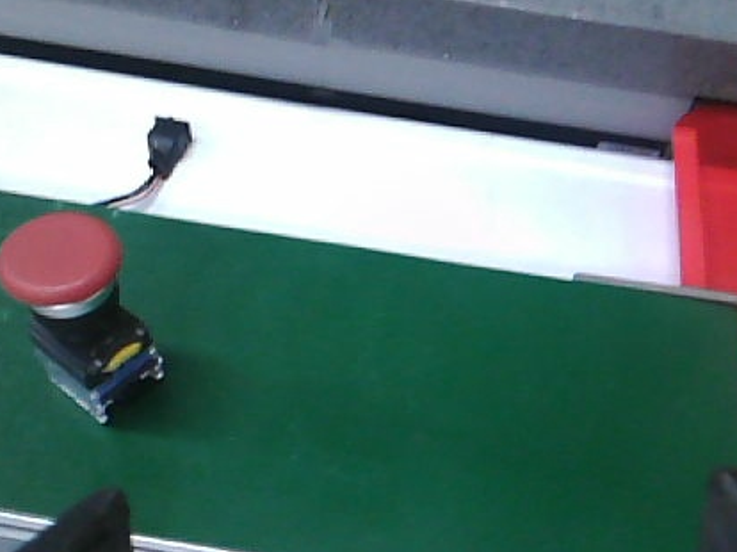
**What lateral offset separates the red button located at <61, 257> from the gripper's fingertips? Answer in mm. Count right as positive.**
-118

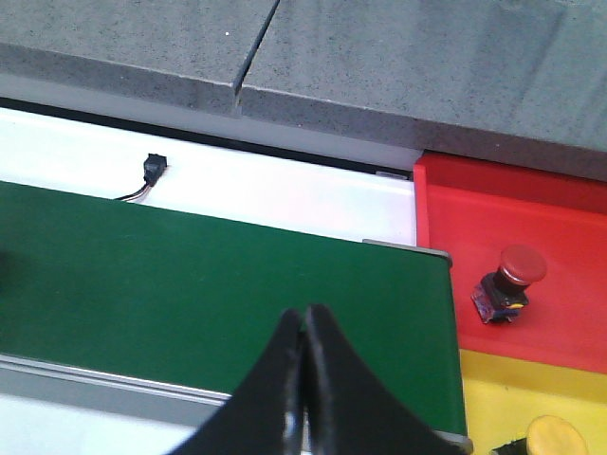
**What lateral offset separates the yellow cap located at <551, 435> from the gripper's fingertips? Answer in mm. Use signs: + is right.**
156

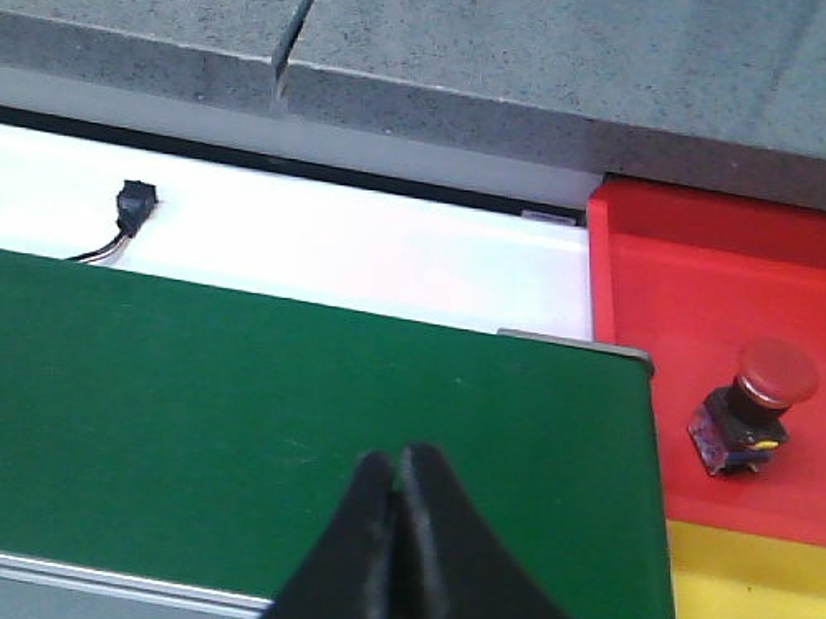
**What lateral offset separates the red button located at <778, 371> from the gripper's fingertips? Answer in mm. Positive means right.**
182

